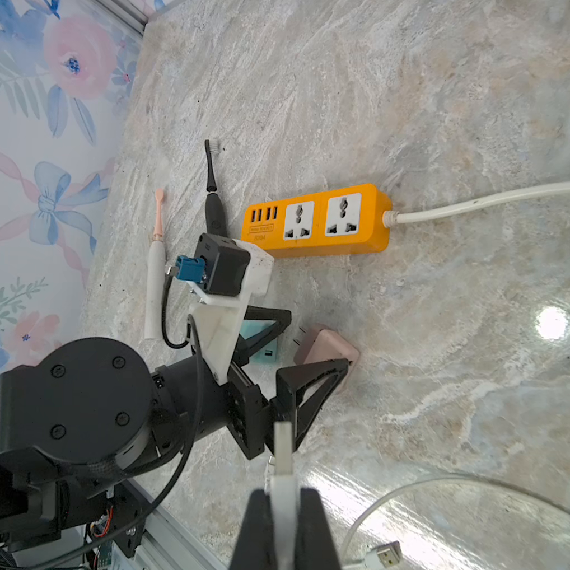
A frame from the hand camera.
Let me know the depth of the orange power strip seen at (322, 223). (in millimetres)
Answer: 346 millimetres.
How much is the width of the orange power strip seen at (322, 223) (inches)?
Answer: 2.2 inches.
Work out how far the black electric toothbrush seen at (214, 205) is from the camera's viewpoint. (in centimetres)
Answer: 47.4 centimetres.
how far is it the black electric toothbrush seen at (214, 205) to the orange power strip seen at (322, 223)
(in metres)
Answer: 0.184 metres.
